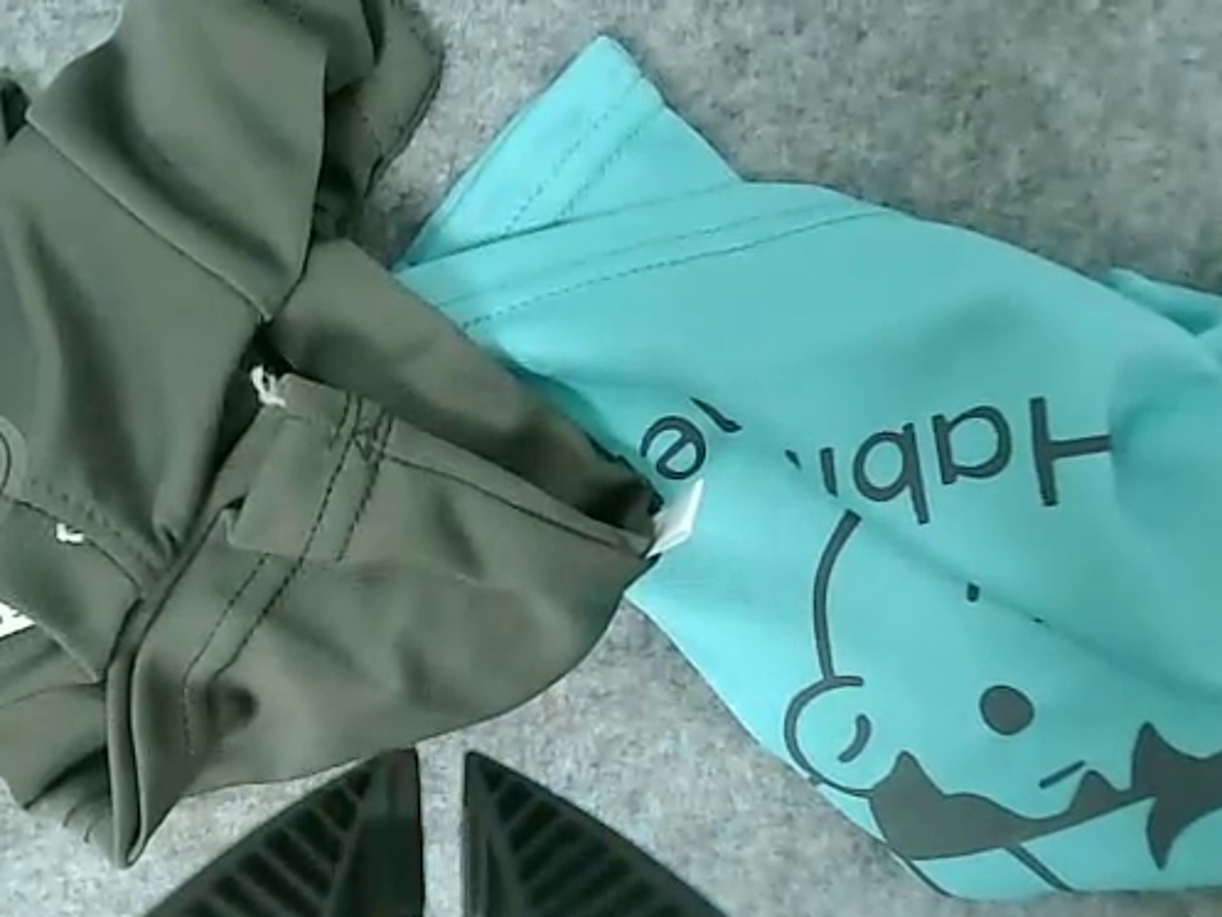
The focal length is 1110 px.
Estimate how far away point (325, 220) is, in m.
0.216
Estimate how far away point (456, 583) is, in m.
0.220
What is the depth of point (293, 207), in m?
0.204
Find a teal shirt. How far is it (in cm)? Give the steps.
Pixel: (972, 576)
Edge pixels: (771, 749), (965, 231)
Size in pixels = √((965 − 771)² + (749 − 231)²) = 553 px
Physical size ≈ 10.8 cm
Depth = focal length × physical size / size in pixels = 1110 × 10.8 / 553 = 21.7 cm
